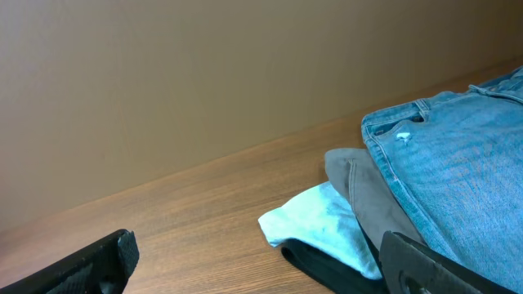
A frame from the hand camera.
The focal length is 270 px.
lateral correction for the pale-blue cloth at <315, 220> ... Right
left/right shift for the grey garment at <356, 180> ... 11.3cm right
L/R of the jeans at <444, 140> w.r.t. gripper ... Right
fingertip approach distance the grey garment at <356, 180> ... 19.5cm
forward distance from the fingertips along the tool axis to the jeans at <444, 140> ... 23.4cm
the pale-blue cloth at <315, 220> along-axis offset from the jaw tips ... 20.4cm
